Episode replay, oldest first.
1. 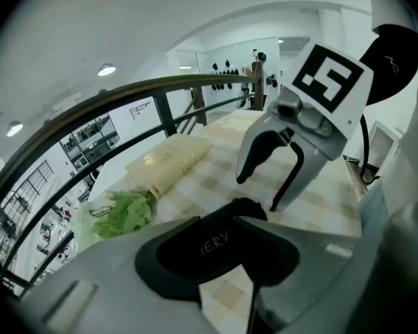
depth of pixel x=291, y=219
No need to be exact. 6 inches
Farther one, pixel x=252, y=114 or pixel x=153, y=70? pixel x=153, y=70
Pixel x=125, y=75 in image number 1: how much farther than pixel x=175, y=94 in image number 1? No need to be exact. 41 inches
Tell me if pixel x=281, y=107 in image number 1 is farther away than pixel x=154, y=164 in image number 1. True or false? false
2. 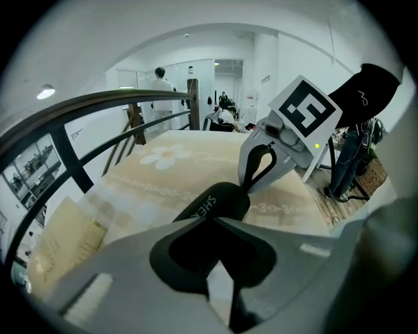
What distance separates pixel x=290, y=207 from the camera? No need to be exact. 6 inches
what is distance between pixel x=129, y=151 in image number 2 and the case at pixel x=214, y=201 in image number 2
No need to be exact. 93 inches
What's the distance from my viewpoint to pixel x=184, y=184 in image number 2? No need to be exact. 9 inches
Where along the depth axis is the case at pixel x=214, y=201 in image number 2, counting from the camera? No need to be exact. 5 inches
